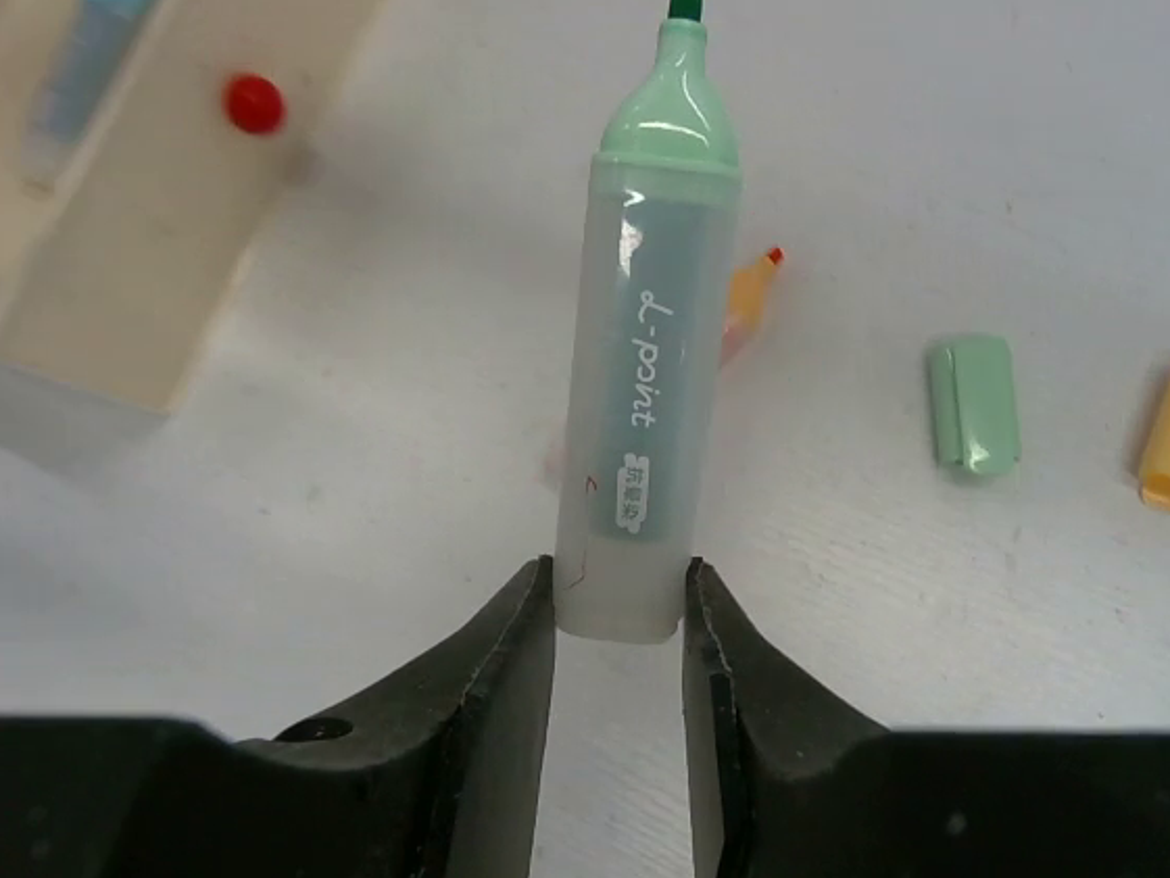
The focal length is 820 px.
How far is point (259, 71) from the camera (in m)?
0.28
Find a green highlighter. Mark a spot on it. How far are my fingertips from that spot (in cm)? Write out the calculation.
Where the fingertips would meet: pixel (620, 585), depth ≈ 14.9 cm
Green highlighter: pixel (651, 378), depth ≈ 13.0 cm
Ahead = object depth − fingertip depth = 13.0 − 14.9 = -1.9 cm
Right of the fingertips ≈ 0.6 cm
Down from the fingertips ≈ -3.5 cm
Distance = √(ahead² + right² + down²) = √((-1.9)² + 0.6² + (-3.5)²) = 4.0 cm
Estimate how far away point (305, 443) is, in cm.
29.2
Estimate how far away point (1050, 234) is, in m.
0.27
